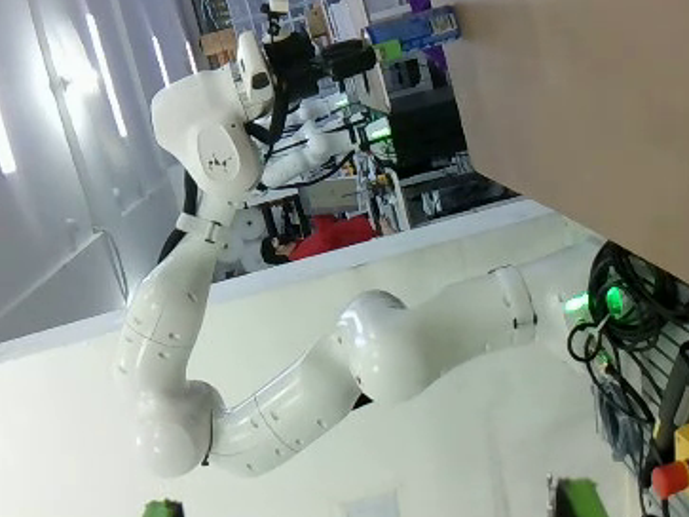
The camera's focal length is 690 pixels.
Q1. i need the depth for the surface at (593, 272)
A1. 33.6 inches

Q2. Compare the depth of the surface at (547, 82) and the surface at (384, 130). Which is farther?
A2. the surface at (384, 130)

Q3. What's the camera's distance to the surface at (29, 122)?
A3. 126.0 inches

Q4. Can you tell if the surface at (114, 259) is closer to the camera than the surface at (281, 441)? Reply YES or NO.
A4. NO

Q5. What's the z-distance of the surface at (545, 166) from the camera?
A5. 29.4 inches

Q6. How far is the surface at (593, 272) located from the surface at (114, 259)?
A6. 139.7 inches

